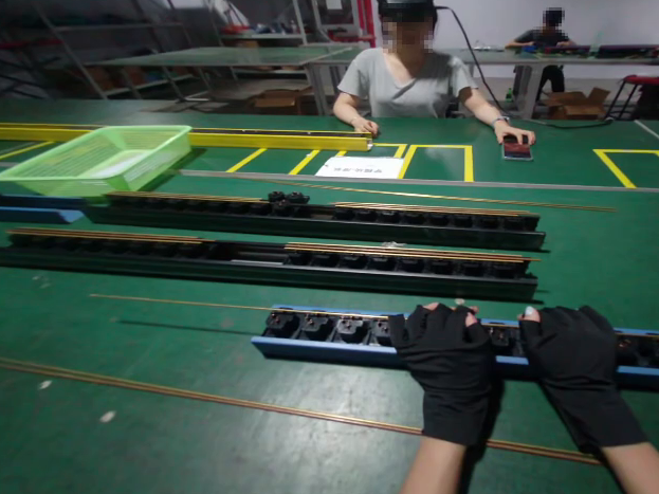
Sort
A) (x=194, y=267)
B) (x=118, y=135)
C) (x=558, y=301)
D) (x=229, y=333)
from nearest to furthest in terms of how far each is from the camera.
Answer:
(x=558, y=301) → (x=229, y=333) → (x=194, y=267) → (x=118, y=135)

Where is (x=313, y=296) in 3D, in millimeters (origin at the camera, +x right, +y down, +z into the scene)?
(-18, 94, 538)

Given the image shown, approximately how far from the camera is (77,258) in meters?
0.699

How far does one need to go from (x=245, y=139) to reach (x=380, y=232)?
675 mm

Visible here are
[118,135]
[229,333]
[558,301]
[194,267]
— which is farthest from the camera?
[118,135]

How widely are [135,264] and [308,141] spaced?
2.012 ft

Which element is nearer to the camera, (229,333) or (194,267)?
(229,333)

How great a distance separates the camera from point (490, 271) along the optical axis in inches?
17.20

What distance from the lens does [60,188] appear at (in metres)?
1.006

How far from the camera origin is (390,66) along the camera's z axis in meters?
1.071

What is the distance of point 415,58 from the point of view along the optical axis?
98.6 centimetres

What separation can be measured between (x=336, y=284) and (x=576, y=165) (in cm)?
73.6

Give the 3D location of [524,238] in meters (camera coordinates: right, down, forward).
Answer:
(0.320, -0.011, 0.499)

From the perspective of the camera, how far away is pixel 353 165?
88.9 centimetres

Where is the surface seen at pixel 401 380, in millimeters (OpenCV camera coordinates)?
(85, 200, 408)

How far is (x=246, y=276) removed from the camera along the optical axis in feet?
1.902

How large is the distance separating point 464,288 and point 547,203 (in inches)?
14.23

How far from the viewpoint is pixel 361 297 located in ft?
1.690

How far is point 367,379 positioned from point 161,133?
105.6cm

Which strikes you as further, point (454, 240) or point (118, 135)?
point (118, 135)

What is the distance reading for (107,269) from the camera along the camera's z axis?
0.688 meters

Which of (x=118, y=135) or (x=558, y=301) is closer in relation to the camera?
(x=558, y=301)

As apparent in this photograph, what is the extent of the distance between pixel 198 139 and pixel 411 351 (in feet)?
3.298
